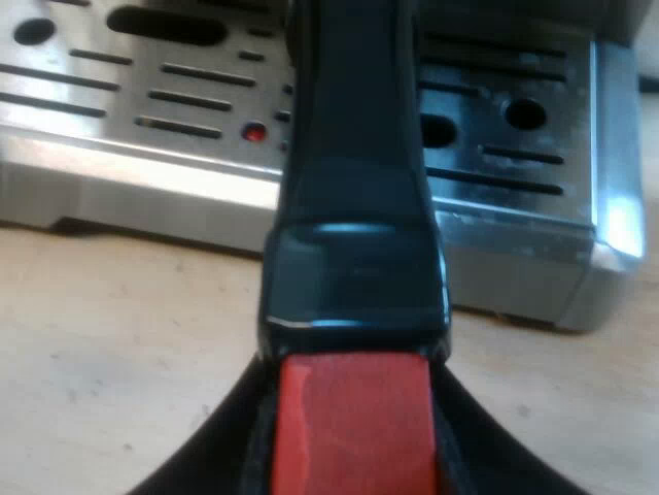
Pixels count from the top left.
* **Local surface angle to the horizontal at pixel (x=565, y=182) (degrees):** 2
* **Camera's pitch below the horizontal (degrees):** 58
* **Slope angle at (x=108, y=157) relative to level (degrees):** 22
